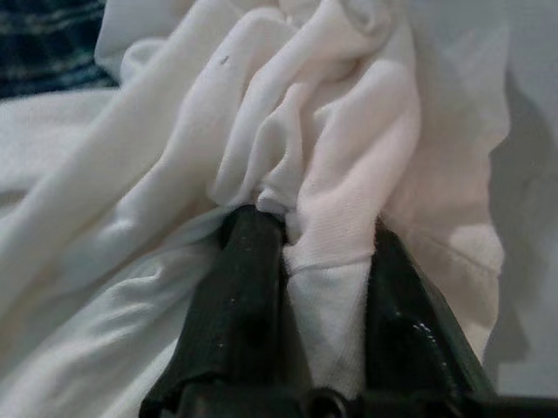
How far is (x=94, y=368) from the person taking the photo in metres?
0.071

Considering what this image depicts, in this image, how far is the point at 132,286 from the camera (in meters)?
0.074

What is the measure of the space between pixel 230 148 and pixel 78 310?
50 millimetres

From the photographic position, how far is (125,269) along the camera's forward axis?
0.263ft

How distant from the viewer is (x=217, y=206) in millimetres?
87

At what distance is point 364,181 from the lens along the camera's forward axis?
0.229ft

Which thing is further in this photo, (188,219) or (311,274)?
(188,219)

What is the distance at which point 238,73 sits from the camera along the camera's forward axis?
0.264ft

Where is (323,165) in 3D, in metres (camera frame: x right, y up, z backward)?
(0.009, 0.008, -0.072)

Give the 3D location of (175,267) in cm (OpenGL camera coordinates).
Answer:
(-2.3, -1.4, -7.9)

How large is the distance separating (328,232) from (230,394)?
34mm

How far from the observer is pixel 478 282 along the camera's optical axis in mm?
94

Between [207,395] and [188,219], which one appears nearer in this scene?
[207,395]

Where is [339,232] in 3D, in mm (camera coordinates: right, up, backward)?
(11, -5, -66)

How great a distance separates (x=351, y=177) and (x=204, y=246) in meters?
0.038

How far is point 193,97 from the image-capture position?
78mm

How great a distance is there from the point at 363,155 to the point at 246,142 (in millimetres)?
25

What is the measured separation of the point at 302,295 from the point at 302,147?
0.030 meters

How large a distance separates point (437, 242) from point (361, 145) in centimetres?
3.9

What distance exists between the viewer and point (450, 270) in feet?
0.309
